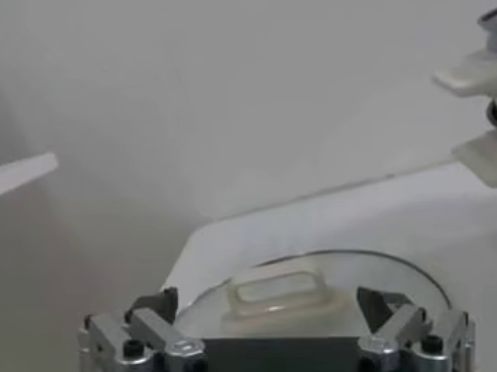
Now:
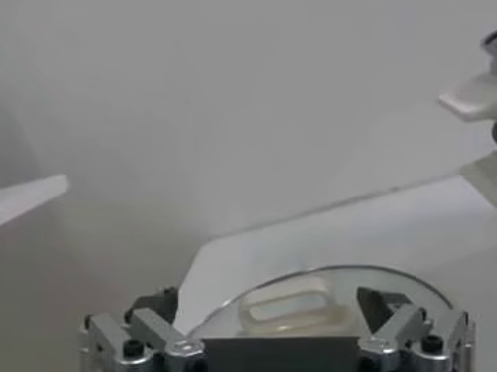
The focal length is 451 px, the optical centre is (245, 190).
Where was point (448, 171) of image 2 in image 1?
[443, 158]
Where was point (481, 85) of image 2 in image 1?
[476, 62]
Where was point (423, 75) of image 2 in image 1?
[420, 60]
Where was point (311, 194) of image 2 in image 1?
[305, 180]
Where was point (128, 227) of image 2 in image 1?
[119, 211]
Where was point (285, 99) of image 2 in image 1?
[280, 82]
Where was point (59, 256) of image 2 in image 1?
[50, 239]
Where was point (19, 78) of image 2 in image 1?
[10, 57]
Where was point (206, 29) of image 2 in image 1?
[200, 9]
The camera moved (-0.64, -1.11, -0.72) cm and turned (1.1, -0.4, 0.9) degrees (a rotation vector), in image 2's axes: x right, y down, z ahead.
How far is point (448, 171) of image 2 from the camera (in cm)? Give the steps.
In image 1: (443, 158)
Lens distortion: small
Corrected for the turn = (443, 158) rotated by (-1.1, 0.4, -0.9) degrees = (446, 163)
Parallax in y = 163 - 171 = -8 px, too small to triangulate
Estimated depth ≈ 68.8 cm
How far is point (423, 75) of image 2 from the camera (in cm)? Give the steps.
In image 1: (420, 60)
Lens distortion: small
Corrected for the turn = (420, 60) rotated by (-1.1, 0.4, -0.9) degrees = (421, 66)
Parallax in y = 66 - 75 = -9 px, too small to triangulate
Estimated depth ≈ 64.7 cm
